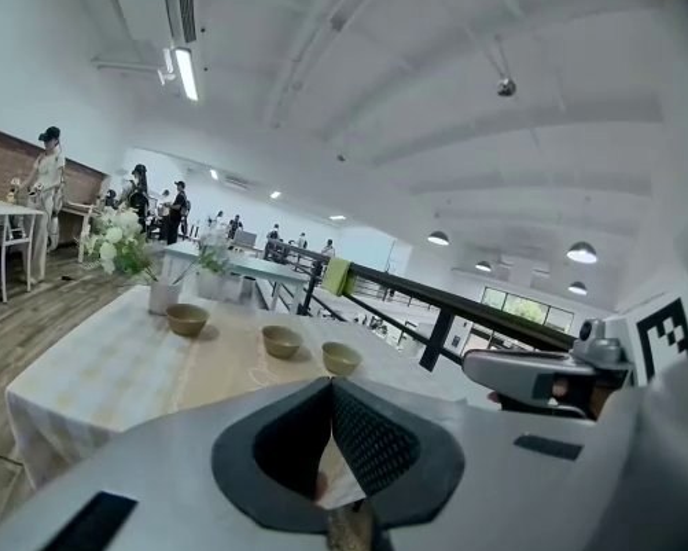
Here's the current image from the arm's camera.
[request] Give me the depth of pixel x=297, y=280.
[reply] 178.9 cm
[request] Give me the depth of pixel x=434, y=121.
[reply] 259.0 cm
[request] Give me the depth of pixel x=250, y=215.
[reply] 474.1 cm
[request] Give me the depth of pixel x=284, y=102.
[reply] 271.7 cm
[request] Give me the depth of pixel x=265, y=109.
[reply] 291.1 cm
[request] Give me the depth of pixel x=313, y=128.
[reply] 336.9 cm
